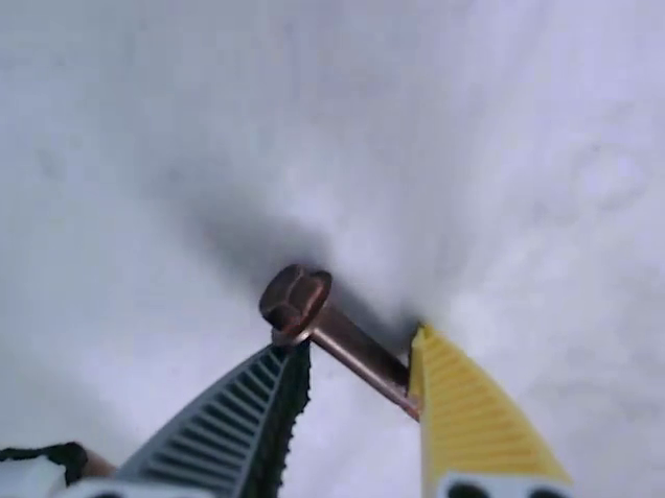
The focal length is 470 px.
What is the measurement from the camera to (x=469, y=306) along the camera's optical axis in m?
0.119

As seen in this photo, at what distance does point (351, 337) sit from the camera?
0.114 meters

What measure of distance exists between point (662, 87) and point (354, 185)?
0.206 ft

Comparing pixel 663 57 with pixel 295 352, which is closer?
pixel 663 57

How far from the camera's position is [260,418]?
9.4 centimetres

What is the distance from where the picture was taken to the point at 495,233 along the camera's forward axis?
10.9 cm

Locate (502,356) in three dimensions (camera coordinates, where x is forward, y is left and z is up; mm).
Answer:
(125, -45, -29)

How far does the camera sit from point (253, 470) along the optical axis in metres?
0.084

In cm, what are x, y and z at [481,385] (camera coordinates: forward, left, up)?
(10.2, -3.2, -3.0)

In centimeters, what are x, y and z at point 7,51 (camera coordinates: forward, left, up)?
(10.1, 6.9, 4.2)

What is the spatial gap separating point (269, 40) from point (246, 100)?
1.3 centimetres

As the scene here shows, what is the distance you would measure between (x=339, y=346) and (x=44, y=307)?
86mm

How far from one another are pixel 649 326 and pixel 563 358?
22 millimetres

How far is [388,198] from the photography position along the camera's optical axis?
107 mm

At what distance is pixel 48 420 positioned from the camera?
158mm

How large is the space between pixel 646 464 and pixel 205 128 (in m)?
0.154

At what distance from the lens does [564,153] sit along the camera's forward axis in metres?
0.098

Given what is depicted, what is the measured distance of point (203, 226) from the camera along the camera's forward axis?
116 millimetres

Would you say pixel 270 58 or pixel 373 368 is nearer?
pixel 270 58

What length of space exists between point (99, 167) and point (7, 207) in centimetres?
2.9

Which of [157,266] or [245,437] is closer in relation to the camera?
[245,437]
